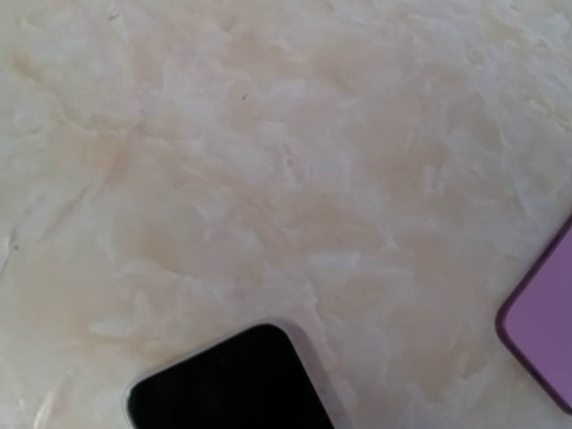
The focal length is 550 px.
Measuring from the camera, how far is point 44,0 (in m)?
0.238

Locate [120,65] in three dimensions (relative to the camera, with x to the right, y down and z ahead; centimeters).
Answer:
(-7.5, -6.7, 23.7)

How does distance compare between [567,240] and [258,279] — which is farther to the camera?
[567,240]

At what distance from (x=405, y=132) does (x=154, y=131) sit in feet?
0.383

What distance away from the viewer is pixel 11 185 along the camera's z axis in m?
0.216

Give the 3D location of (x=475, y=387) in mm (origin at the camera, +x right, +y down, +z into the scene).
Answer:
(85, 78, 234)

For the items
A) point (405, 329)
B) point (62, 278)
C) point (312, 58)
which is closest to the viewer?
point (62, 278)

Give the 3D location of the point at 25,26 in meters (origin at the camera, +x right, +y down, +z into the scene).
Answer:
(-0.122, -0.087, 0.233)

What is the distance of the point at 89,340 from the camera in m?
0.209

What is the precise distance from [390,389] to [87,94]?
0.604 feet

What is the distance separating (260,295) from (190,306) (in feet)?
0.095

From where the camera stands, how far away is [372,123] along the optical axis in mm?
254

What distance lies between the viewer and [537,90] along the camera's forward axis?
27.8cm

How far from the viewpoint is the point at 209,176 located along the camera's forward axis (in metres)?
0.234

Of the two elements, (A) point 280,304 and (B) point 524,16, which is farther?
(B) point 524,16

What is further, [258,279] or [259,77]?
[259,77]

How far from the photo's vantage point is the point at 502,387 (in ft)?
0.774

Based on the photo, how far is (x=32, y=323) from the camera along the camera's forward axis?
0.676 ft

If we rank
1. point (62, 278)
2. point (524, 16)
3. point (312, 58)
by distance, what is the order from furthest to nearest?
point (524, 16) > point (312, 58) > point (62, 278)

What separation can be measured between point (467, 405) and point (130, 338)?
0.149 meters

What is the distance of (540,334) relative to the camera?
0.782 feet

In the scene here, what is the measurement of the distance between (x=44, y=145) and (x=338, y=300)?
0.468 ft

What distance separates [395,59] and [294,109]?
6.1cm
